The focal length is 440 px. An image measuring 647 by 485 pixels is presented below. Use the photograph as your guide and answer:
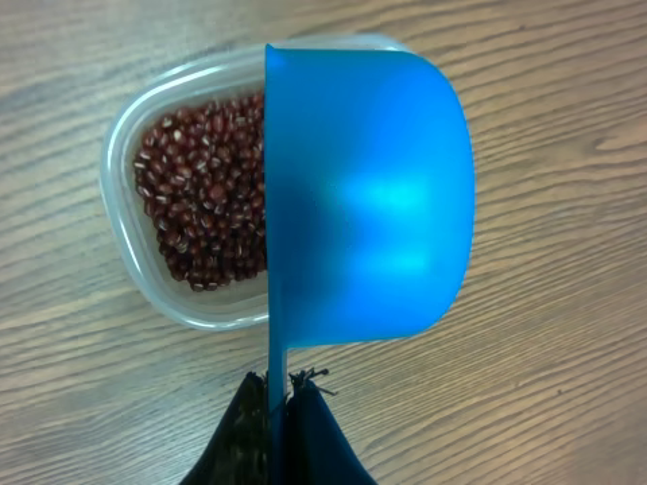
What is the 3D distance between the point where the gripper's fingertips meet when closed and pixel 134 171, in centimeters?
14.4

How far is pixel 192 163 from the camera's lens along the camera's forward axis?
207 millimetres

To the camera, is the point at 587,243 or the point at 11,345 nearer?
the point at 11,345

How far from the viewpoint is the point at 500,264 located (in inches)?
12.89

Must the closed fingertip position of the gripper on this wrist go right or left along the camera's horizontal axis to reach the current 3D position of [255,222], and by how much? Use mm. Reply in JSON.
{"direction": "left", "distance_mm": 30}

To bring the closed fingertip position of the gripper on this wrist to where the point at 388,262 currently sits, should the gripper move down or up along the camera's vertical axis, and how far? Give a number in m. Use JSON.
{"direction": "up", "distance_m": 0.030}

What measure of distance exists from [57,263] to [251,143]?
0.130m

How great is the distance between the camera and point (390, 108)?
9.3 centimetres

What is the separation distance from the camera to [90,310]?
244mm

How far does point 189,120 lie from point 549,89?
0.252 meters

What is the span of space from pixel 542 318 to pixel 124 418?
307mm

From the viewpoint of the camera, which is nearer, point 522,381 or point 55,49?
point 55,49

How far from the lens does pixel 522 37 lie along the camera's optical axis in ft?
0.987

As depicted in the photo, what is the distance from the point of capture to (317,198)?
0.088 metres

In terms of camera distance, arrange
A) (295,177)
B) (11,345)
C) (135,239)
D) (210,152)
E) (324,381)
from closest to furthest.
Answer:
(295,177), (135,239), (210,152), (11,345), (324,381)

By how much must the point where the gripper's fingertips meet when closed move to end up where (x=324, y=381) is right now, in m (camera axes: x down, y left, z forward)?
(0.061, -0.007, 0.205)

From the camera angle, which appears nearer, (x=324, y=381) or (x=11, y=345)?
(x=11, y=345)

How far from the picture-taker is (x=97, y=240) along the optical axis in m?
0.239

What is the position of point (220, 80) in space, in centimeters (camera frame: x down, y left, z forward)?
(-7.0, 4.5, 18.5)

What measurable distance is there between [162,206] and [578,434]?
384 mm

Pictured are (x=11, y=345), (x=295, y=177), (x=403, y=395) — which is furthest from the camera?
(x=403, y=395)

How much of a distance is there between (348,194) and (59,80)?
210 mm

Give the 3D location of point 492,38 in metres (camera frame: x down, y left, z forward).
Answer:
(-0.134, -0.111, 0.294)

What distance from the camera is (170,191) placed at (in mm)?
204

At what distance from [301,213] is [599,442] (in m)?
0.424

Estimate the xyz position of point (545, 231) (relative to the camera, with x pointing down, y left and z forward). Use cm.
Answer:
(-0.9, -16.3, 33.4)

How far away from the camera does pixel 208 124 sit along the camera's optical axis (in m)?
0.207
